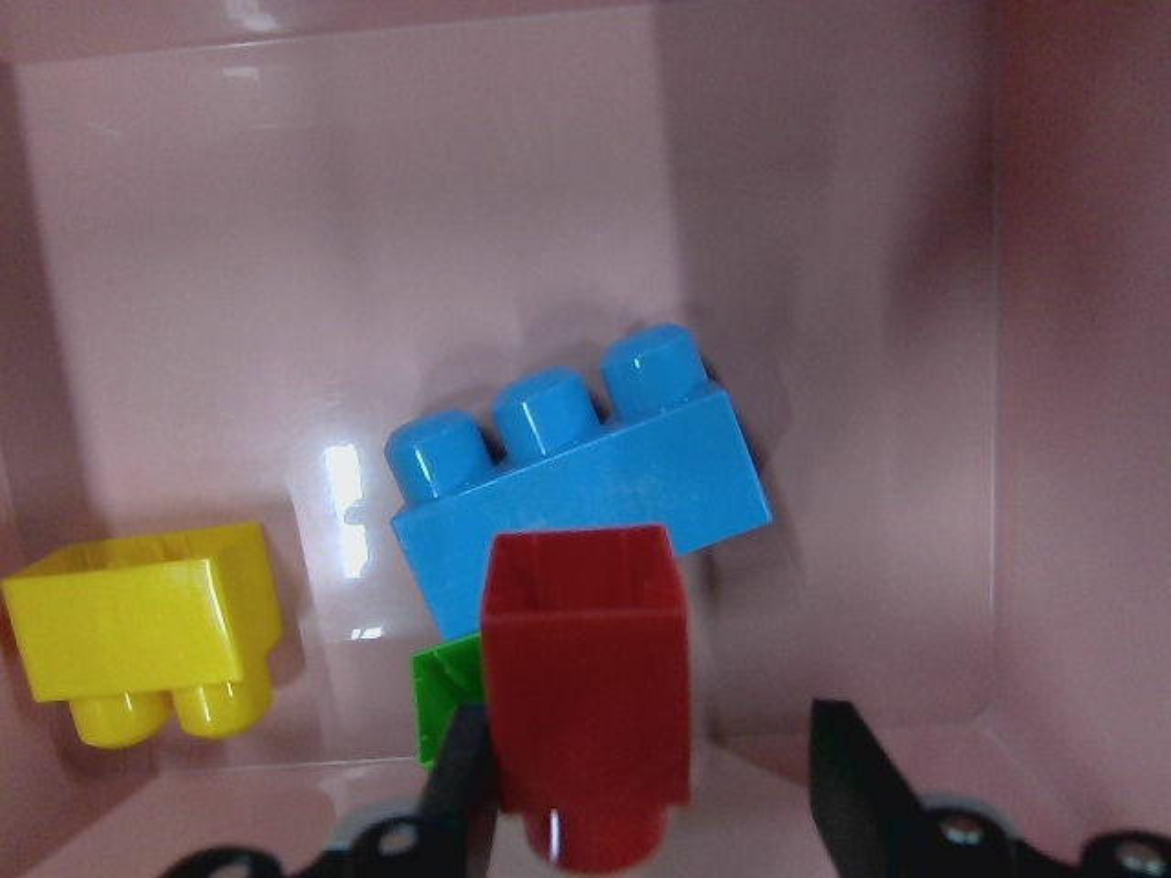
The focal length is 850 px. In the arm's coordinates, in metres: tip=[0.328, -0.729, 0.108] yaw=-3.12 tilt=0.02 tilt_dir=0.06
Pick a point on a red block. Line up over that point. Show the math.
Red block: pixel (595, 580)
Spot straight below the gripper: (651, 745)
Offset right in the image ≈ -0.010 m
Offset up in the image ≈ 0.030 m
Image right, in the arm's axes = (cos(yaw), sin(yaw)) = (cos(-3.12), sin(-3.12)) = (-1.000, -0.022)
Image up, in the arm's axes = (-sin(yaw), cos(yaw)) = (0.022, -1.000)
Move = offset right × image right + offset up × image up = -0.010 × (-1.000, -0.022) + 0.030 × (0.022, -1.000) = (0.011, -0.030) m
Goal = tip + move = (0.328, -0.729) + (0.011, -0.030) = (0.339, -0.759) m
Distance to move = √(0.011² + (-0.030)²) = 0.032 m
Already lined up (within 0.02 m)? 0.032 ≥ 0.02, so no
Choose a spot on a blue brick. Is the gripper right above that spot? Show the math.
Blue brick: pixel (668, 461)
Spot straight below the gripper: (651, 745)
Offset right in the image ≈ 0.008 m
Offset up in the image ≈ 0.044 m
Image right, in the arm's axes = (cos(yaw), sin(yaw)) = (cos(-3.12), sin(-3.12)) = (-1.000, -0.022)
Image up, in the arm's axes = (-sin(yaw), cos(yaw)) = (0.022, -1.000)
Move = offset right × image right + offset up × image up = 0.008 × (-1.000, -0.022) + 0.044 × (0.022, -1.000) = (-0.007, -0.044) m
Goal = tip + move = (0.328, -0.729) + (-0.007, -0.044) = (0.321, -0.773) m
Distance to move = √((-0.007)² + (-0.044)²) = 0.045 m
Lined up (within 0.02 m)? 0.045 ≥ 0.02, so no
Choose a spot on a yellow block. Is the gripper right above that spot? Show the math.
Yellow block: pixel (136, 626)
Spot straight below the gripper: (651, 745)
Offset right in the image ≈ -0.139 m
Offset up in the image ≈ 0.001 m
Image right, in the arm's axes = (cos(yaw), sin(yaw)) = (cos(-3.12), sin(-3.12)) = (-1.000, -0.022)
Image up, in the arm's axes = (-sin(yaw), cos(yaw)) = (0.022, -1.000)
Move = offset right × image right + offset up × image up = -0.139 × (-1.000, -0.022) + 0.001 × (0.022, -1.000) = (0.139, 0.002) m
Goal = tip + move = (0.328, -0.729) + (0.139, 0.002) = (0.467, -0.727) m
Distance to move = √(0.139² + 0.002²) = 0.139 m
Lined up (within 0.02 m)? 0.139 ≥ 0.02, so no
